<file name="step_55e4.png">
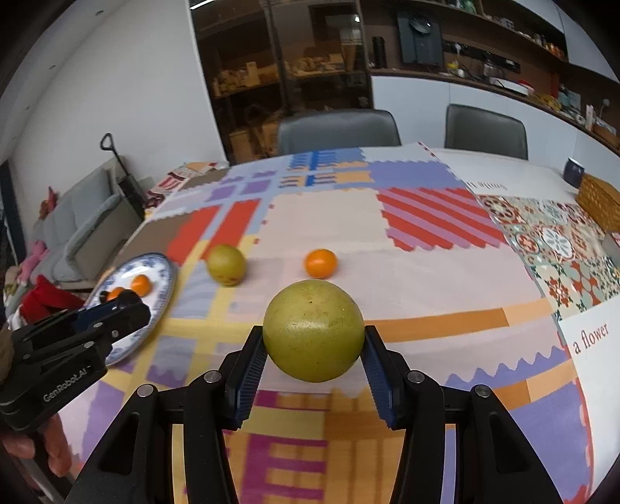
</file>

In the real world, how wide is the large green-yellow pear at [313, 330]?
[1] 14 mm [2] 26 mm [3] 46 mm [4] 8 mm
[3]
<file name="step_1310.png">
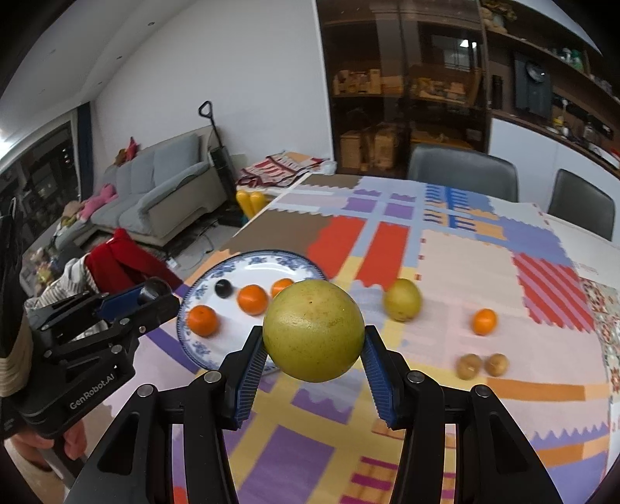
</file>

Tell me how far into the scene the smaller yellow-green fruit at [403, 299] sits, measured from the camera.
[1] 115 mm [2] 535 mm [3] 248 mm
[3]
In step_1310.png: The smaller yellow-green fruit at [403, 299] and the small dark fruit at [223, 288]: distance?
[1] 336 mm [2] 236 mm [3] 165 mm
[2]
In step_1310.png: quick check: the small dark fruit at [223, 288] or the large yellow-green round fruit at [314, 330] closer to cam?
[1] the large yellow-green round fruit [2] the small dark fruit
[1]
